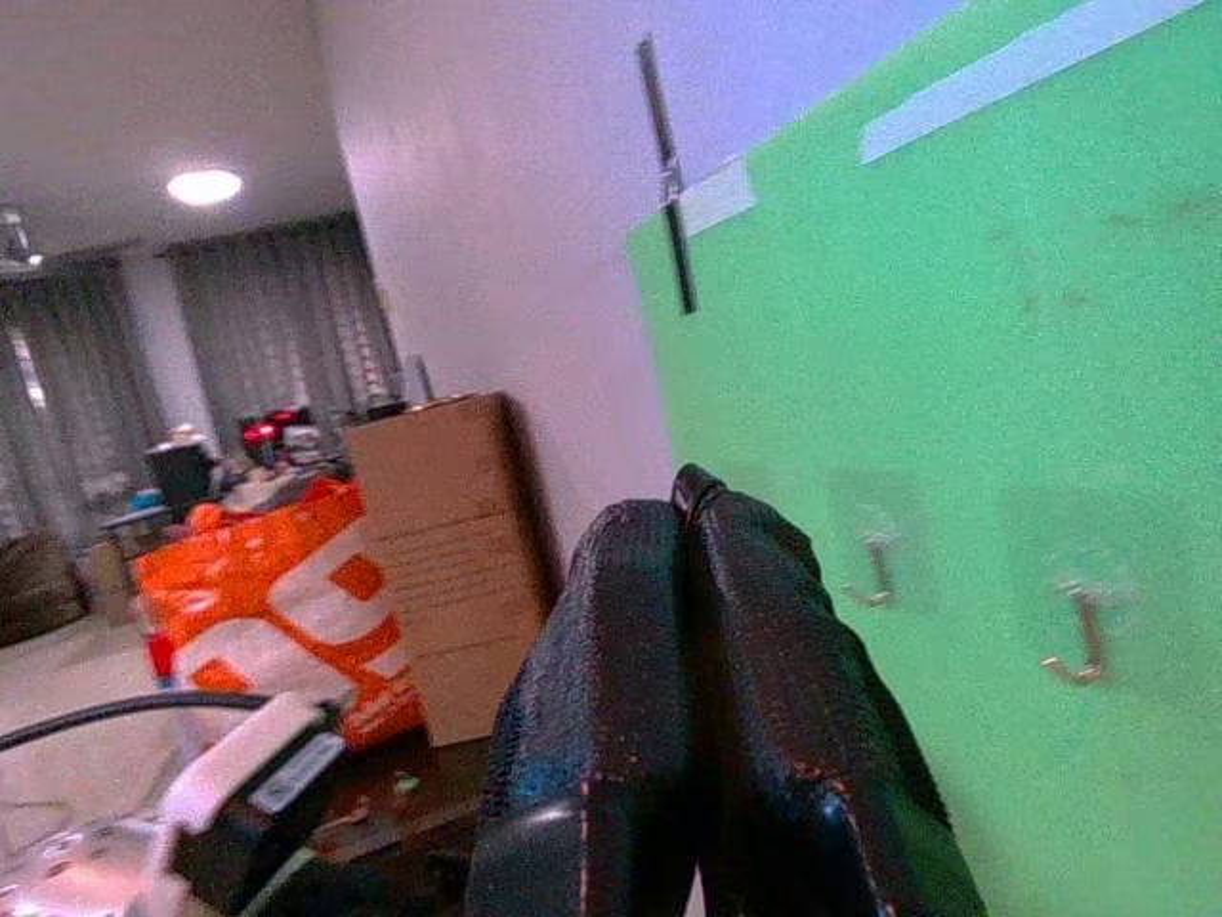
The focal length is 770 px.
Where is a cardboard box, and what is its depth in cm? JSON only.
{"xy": [440, 472], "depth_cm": 88.4}
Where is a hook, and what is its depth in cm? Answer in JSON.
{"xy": [1083, 597], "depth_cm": 20.7}
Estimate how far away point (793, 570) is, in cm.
7.8
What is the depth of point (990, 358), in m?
0.215
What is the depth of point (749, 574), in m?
0.075
